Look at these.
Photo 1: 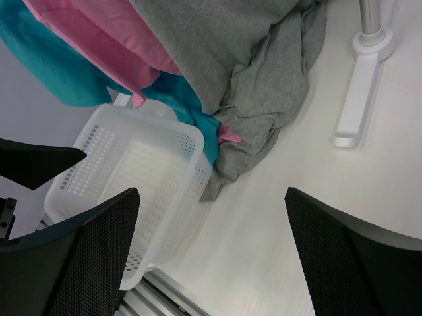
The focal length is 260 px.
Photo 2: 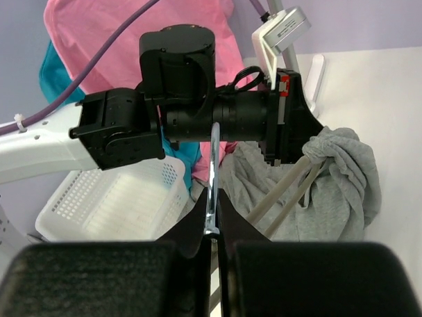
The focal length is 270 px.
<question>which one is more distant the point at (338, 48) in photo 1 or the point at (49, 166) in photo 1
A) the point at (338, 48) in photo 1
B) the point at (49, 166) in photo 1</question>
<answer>A) the point at (338, 48) in photo 1</answer>
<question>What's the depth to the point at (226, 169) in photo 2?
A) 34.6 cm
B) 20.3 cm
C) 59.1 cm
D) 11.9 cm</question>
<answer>C) 59.1 cm</answer>
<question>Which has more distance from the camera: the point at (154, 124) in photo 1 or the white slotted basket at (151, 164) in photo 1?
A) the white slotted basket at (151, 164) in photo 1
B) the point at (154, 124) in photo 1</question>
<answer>A) the white slotted basket at (151, 164) in photo 1</answer>
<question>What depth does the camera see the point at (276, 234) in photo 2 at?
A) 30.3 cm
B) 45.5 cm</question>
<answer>B) 45.5 cm</answer>
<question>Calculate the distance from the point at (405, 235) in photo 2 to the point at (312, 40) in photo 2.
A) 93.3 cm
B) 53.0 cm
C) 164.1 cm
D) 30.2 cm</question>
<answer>B) 53.0 cm</answer>
